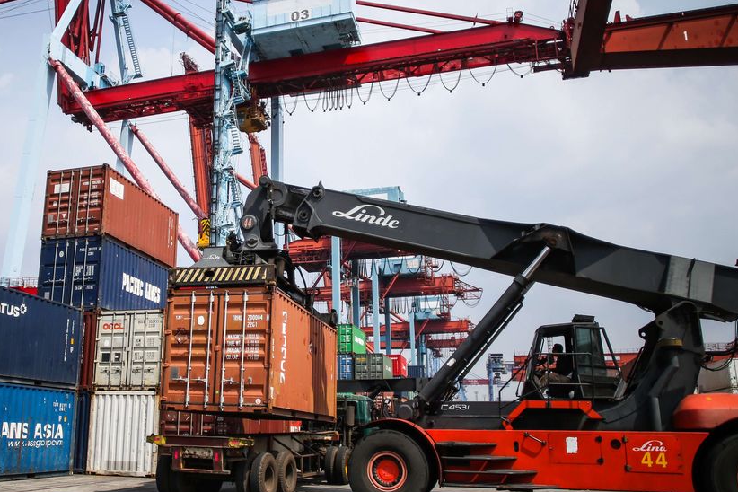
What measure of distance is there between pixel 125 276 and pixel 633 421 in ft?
53.9

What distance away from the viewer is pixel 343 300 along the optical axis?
184 ft

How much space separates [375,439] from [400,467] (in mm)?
601

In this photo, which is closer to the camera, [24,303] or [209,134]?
[24,303]

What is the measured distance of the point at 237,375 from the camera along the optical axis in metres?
11.2

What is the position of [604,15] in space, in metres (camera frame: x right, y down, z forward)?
(7.28, -7.15, 19.80)

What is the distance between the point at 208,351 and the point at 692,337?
8.38 meters

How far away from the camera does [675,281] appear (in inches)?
417

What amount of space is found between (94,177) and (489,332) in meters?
15.2

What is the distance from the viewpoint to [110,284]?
19.6 metres

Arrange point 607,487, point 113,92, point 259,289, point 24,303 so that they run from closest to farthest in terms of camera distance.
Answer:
1. point 607,487
2. point 259,289
3. point 24,303
4. point 113,92

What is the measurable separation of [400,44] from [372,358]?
14478mm

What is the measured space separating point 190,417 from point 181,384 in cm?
173

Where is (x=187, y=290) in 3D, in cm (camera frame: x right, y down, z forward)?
(-358, 88, 1191)

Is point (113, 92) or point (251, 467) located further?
point (113, 92)

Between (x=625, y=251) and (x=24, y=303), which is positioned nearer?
(x=625, y=251)

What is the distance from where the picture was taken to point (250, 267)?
11792 mm

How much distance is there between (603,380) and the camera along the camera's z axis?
10299 mm

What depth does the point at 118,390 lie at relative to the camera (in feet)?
58.1

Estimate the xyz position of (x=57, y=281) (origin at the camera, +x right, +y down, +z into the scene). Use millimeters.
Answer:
(-10061, 1145, 19291)

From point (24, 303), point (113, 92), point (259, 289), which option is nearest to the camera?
point (259, 289)

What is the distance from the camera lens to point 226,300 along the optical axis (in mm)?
11614

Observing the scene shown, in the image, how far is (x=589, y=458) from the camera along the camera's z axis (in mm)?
9633
